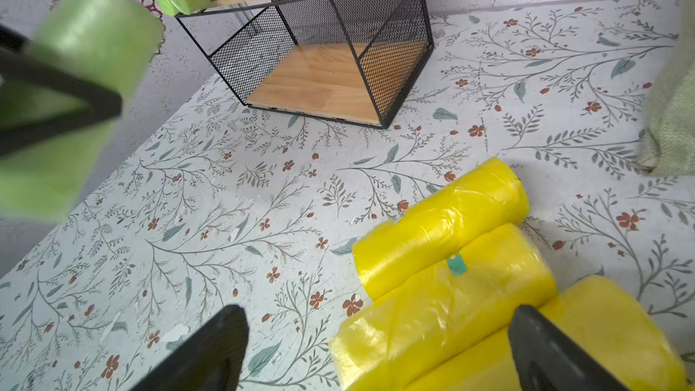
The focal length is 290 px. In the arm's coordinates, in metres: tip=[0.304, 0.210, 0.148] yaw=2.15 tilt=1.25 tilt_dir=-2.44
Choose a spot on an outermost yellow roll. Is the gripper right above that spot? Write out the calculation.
Outermost yellow roll: pixel (482, 202)
Where the gripper would land: (438, 377)
Gap right in the picture ≈ 0.047 m
Gap up in the picture ≈ 0.097 m
Picture right, in the arm's axes = (cos(yaw), sin(yaw)) = (cos(2.15), sin(2.15)) = (-0.547, 0.837)
Picture up, in the arm's axes = (-sin(yaw), cos(yaw)) = (-0.837, -0.547)
Move = gap right × picture right + gap up × picture up = 0.047 × (-0.547, 0.837) + 0.097 × (-0.837, -0.547) = (-0.107, -0.014) m
Target = tip + move = (0.304, 0.210) + (-0.107, -0.014) = (0.197, 0.196) m
Length of the move = √((-0.107)² + (-0.014)²) = 0.108 m
Lined up (within 0.02 m)? 0.108 ≥ 0.02, so no
